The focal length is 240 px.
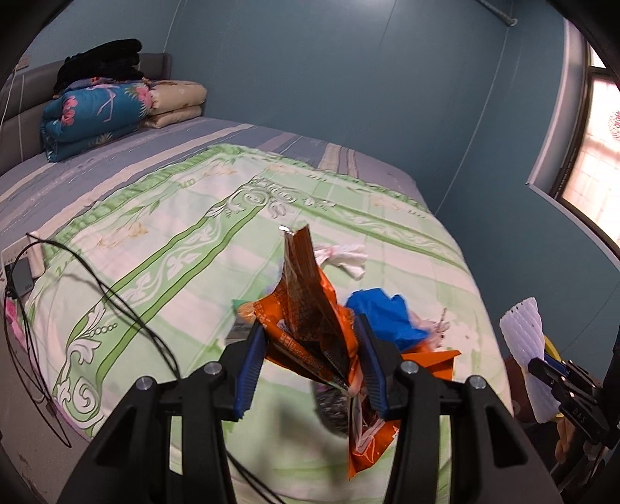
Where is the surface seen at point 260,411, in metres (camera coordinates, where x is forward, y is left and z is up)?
(0.210, 0.052, -0.155)

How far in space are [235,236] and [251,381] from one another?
1.272 feet

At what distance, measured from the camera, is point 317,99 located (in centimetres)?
139.8

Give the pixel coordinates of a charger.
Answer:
(21,271)

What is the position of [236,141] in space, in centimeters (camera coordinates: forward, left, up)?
(108.1, 38.4, 63.5)

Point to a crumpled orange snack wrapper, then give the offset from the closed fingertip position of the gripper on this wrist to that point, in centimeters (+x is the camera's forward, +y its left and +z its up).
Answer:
[305,306], offset (-2.7, 0.2, 1.6)

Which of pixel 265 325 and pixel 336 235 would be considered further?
pixel 336 235

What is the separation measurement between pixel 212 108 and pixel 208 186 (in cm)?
154.9

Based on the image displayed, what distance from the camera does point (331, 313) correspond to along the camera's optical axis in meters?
0.100

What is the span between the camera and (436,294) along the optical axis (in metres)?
0.441

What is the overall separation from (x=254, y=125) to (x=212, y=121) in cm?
31.8

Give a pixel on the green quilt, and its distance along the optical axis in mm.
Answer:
(174, 216), 432 mm

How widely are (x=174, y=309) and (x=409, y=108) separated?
1.746 meters

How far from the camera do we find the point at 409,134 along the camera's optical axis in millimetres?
1402

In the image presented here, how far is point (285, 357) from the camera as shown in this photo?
111 mm

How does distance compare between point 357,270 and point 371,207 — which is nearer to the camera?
point 357,270

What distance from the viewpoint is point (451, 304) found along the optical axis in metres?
0.426

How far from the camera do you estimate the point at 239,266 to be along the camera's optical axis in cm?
38.2

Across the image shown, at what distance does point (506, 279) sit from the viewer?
2.497 feet

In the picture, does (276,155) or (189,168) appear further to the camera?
(276,155)
